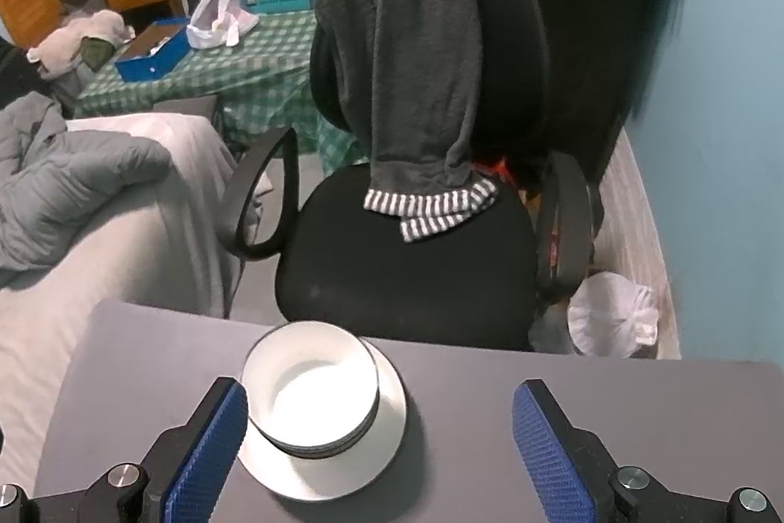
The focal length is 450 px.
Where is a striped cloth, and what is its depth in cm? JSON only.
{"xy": [425, 216], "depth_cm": 82.0}
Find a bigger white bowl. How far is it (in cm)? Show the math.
Pixel: (308, 378)
Edges: (263, 434), (358, 339)
Apparent span = √((358 - 263)² + (434 - 339)²) = 134 px
True span ≈ 10.6 cm
Depth = focal length × true span / apparent span = 450 × 10.6 / 134 = 35.6 cm
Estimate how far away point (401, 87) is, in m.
0.759
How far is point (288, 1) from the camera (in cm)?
162.4
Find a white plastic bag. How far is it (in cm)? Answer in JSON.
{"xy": [218, 21], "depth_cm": 143.0}
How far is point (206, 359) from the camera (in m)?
0.483
